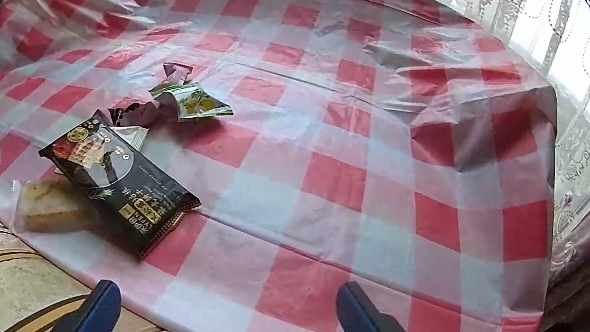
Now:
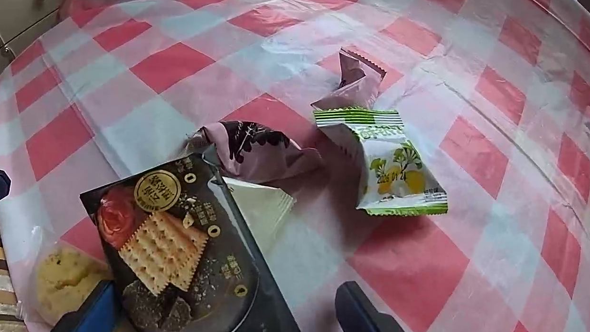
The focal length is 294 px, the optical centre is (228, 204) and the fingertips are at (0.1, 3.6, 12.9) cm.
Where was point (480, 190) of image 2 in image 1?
[262, 104]
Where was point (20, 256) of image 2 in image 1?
[3, 205]
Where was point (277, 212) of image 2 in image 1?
[140, 135]
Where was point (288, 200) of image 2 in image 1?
[145, 130]
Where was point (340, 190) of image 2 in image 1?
[173, 125]
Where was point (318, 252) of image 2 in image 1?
[166, 148]
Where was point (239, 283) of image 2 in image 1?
[124, 154]
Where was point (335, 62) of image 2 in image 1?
[162, 72]
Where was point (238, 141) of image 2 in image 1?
[115, 116]
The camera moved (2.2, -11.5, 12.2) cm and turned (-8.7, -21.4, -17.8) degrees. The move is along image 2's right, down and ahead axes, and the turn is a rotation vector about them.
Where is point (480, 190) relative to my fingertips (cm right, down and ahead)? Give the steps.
Match in image 1: (262, 104)
Lens distortion: noticeable, but triangulation still works here
With the camera's turn undone = (262, 104) rotated by (8.7, 21.4, 17.8) degrees = (436, 70)
Disparity in y = 70 − 190 = -120 px
Pixels from centre = 70 − 204 = -134 px
Depth = (focal length × move down − pixels from centre × move ahead) ÷ disparity = (294 × (-11.5) − (-134) × 12.2) ÷ (-120) = (-3381 − (-1634.8)) ÷ (-120) = -1746.2 ÷ (-120) = 14.6 cm
Right of the camera ≈ 17.3 cm
Down from the camera ≈ -0.9 cm
From the fingertips = (right, down, depth) − fingertips = (17.3, -0.9, 14.6) − (0.1, 3.6, 12.9) = (17.2, -4.5, 1.7) cm
Between the fingers? no
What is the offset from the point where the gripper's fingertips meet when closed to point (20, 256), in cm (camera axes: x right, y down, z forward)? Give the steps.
Match in image 1: (3, 205)
Lens distortion: too large to triangulate
Depth ≈ 14.2 cm
Right of the camera ≈ -12.5 cm
Down from the camera ≈ 3.1 cm
From the fingertips = (right, down, depth) − fingertips = (-12.5, 3.1, 14.2) − (0.1, 3.6, 12.9) = (-12.6, -0.5, 1.3) cm
Between the fingers? no
